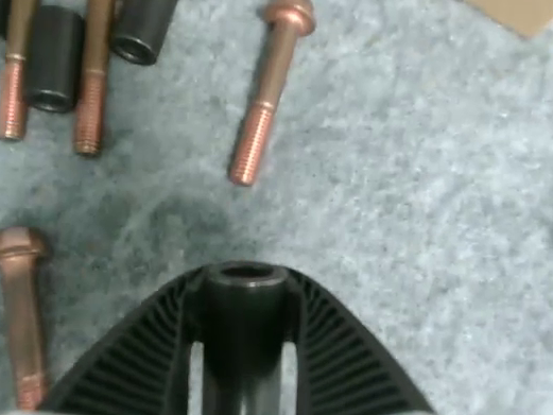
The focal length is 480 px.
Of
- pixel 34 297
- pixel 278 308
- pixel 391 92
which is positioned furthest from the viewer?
pixel 391 92

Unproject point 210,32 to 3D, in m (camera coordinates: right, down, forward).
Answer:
(-0.025, -0.067, 0.181)

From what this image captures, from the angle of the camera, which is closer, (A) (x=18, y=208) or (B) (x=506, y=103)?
(A) (x=18, y=208)

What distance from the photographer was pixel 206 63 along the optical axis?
0.582 ft

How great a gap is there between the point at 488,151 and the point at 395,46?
5.3cm

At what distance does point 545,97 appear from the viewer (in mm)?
184

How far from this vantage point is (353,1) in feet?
0.620

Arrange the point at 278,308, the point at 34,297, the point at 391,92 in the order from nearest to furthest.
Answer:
the point at 278,308
the point at 34,297
the point at 391,92

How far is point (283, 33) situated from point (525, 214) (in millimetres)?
108

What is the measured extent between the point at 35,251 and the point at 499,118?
0.548 feet

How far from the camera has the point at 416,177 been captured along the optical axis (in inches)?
6.76

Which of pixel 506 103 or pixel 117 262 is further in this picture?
pixel 506 103

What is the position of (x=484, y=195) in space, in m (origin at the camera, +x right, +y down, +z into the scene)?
(0.074, -0.004, 0.172)

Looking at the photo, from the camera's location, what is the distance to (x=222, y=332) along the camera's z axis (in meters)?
0.104

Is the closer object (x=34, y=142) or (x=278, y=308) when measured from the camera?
(x=278, y=308)

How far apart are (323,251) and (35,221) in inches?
3.79

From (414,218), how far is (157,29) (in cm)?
11.2

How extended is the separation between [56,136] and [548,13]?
18.4 cm

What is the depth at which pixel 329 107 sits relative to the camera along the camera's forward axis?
0.176 metres

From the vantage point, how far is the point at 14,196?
0.160 m

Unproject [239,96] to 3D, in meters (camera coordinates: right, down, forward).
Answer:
(-0.014, -0.041, 0.175)

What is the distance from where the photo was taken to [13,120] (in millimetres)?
161

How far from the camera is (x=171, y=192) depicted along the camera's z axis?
164mm
